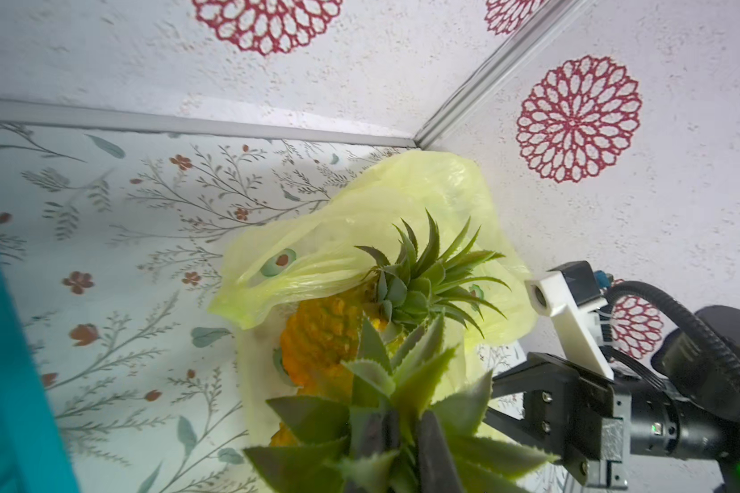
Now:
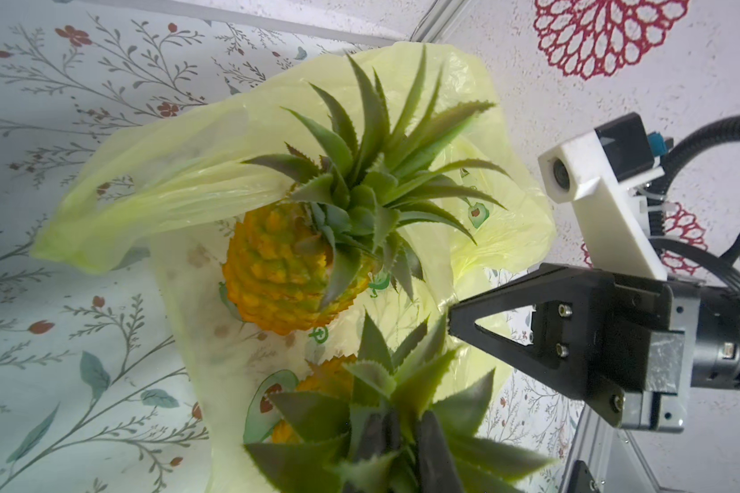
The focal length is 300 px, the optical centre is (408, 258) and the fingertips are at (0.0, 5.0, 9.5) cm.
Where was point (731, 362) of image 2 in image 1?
[660, 437]
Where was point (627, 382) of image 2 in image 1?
[589, 453]
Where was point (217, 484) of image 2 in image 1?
out of view
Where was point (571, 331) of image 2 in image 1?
[552, 412]
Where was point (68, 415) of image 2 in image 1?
[168, 469]
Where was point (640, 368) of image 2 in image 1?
[597, 443]
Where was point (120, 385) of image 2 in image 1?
[204, 444]
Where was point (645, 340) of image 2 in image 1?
[599, 424]
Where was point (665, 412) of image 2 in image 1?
[615, 475]
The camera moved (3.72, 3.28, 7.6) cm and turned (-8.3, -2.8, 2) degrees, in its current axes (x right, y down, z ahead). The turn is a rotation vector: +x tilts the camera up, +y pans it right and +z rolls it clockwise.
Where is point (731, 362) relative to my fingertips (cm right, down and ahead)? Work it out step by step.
Match in image 1: (660, 437)
Lens distortion: small
Without the rotation = (660, 437) rotated by (8.3, 2.8, -2) degrees = (672, 380)
Disparity in x = 672 - 731 = -59 px
Pixels from centre = 672 - 408 = 264 px
Depth = (focal length · move right - pixels from centre · move ahead) / disparity = (300 · 3.72 - 264 · 7.6) / (-59) = (1116 - 2006.4) / (-59) = -890.4 / (-59) = 15.1 cm
Right of the camera ≈ 16.4 cm
Down from the camera ≈ 4.9 cm
From the fingertips = (right, down, depth) - fingertips = (16.4, 4.9, 15.1) - (0.0, 5.0, 9.5) = (16.4, -0.1, 5.6) cm
If I closed now, would that point be between the fingertips? no
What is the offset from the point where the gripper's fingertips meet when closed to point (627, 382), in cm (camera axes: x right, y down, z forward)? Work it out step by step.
Match in image 1: (589, 453)
Lens distortion: small, but non-square pixels can throw off triangulation
Estimated depth ≈ 14.8 cm
Right of the camera ≈ 10.9 cm
Down from the camera ≈ 5.8 cm
From the fingertips = (right, down, depth) - fingertips = (10.9, 5.8, 14.8) - (0.0, 5.0, 9.5) = (10.9, 0.8, 5.3) cm
If I closed now, would that point be between the fingertips? no
